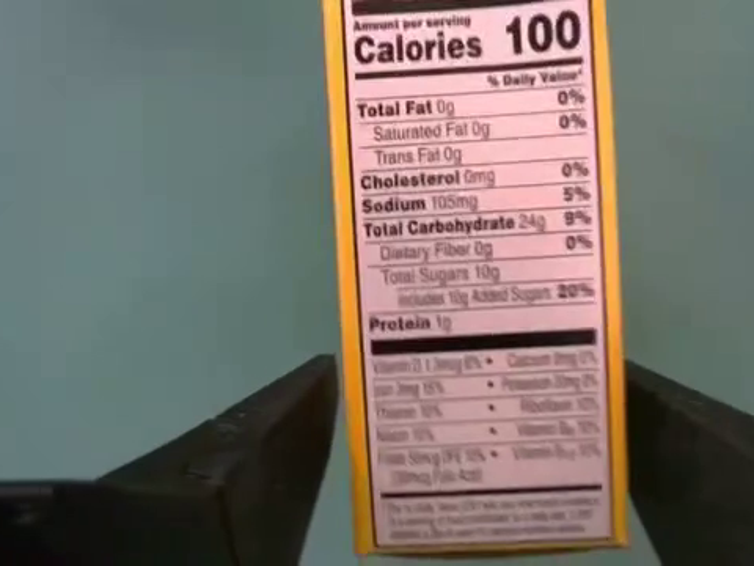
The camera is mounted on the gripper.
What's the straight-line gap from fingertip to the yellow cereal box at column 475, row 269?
3 cm.

